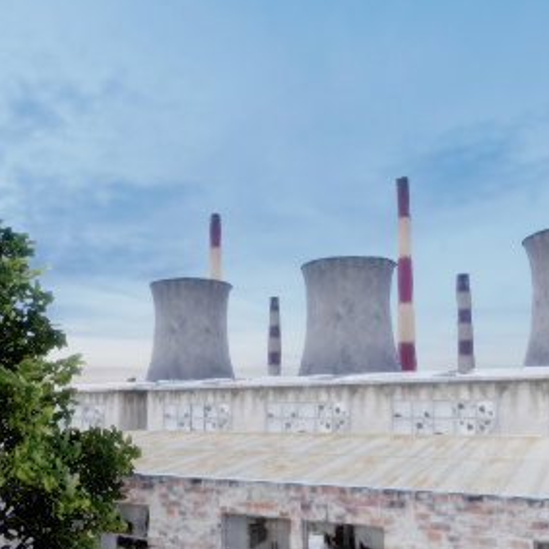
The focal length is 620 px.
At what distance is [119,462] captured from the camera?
1155 centimetres

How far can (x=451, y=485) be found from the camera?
1114 cm

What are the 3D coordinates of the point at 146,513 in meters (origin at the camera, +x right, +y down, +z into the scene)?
(-6.24, 11.78, 28.51)

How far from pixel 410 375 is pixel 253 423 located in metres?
10.1

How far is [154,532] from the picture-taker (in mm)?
13670

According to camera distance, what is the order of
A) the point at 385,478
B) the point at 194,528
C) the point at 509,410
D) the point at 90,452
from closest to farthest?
the point at 90,452, the point at 385,478, the point at 194,528, the point at 509,410

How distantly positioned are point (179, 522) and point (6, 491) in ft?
14.6

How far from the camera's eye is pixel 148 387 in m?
42.0

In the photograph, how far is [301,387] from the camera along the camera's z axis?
36902mm

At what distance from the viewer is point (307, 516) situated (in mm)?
12036

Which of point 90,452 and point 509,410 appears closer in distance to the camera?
point 90,452

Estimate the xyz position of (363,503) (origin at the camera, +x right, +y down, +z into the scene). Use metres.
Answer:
(1.72, 4.52, 11.58)

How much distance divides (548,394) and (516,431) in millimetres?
2352

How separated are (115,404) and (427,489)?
3591cm

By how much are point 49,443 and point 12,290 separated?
2.92 metres

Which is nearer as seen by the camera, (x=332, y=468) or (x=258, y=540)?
(x=332, y=468)

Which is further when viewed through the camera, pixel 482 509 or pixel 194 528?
pixel 194 528

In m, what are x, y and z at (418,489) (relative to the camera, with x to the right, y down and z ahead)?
(2.61, 4.01, 10.98)

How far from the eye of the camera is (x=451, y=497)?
428 inches

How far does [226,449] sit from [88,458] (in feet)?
19.6

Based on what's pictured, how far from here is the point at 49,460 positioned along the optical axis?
1096cm

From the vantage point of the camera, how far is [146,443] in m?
18.7

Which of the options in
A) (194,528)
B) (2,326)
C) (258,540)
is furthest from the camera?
(258,540)
